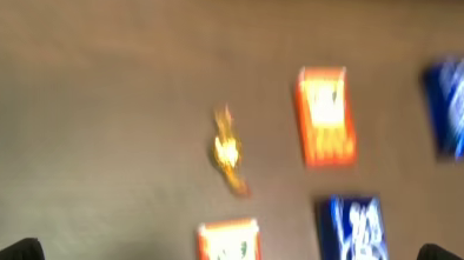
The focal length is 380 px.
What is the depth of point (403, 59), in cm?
33.0
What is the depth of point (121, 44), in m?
0.276
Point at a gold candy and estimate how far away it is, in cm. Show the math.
Position in the image: (227, 154)
Edge pixels: (220, 109), (234, 190)
Size in the image = √((234 − 220)² + (190 − 109)²) = 82 px
Actual size ≈ 5.8 cm
Distance = focal length × actual size / size in the image = 380 × 5.8 / 82 = 26.9 cm
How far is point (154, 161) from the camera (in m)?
0.253
